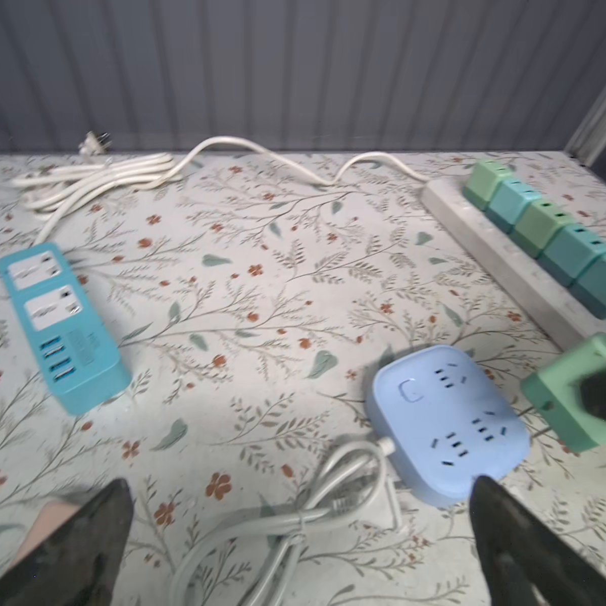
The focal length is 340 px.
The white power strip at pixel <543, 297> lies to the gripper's right.
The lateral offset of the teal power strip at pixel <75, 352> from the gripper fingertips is 0.16m left.
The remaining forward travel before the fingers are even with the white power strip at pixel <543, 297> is 0.24m.
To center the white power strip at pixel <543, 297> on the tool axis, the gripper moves 0.25m right and 0.06m down.
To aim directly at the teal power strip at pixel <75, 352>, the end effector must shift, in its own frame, down.
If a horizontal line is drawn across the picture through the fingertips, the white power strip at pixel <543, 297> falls above it.
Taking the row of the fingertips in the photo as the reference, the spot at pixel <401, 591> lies below it.
